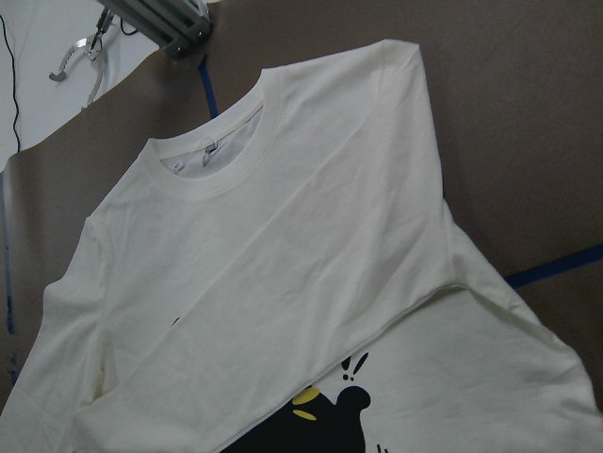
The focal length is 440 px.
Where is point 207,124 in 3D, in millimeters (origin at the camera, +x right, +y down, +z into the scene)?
(-107, -114, 492)

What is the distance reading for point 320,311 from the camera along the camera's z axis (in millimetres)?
387

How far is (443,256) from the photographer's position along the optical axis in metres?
0.348

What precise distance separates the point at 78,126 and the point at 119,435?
1.321 feet

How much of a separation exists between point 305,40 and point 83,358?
0.441 m

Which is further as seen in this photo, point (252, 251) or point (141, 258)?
point (141, 258)

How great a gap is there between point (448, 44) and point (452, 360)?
0.264m

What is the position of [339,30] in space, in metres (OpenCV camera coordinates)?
(0.037, -0.193, 0.433)

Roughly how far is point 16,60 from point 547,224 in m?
1.049

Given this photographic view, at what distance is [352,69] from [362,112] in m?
0.047

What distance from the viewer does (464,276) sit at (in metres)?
0.338

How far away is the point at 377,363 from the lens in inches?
14.05

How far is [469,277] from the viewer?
1.095 ft

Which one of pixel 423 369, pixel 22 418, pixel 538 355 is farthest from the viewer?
pixel 22 418

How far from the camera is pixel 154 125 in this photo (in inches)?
21.00

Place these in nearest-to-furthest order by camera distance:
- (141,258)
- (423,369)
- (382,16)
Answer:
(423,369)
(382,16)
(141,258)

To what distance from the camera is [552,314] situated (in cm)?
30.8

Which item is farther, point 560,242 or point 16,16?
point 16,16

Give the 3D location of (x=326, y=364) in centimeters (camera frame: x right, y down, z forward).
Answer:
(2.0, 12.0, 37.6)

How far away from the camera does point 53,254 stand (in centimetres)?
58.1

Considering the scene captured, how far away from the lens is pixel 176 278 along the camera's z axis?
0.474 meters

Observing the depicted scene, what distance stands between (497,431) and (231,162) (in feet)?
1.118

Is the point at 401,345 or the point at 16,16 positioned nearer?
the point at 401,345
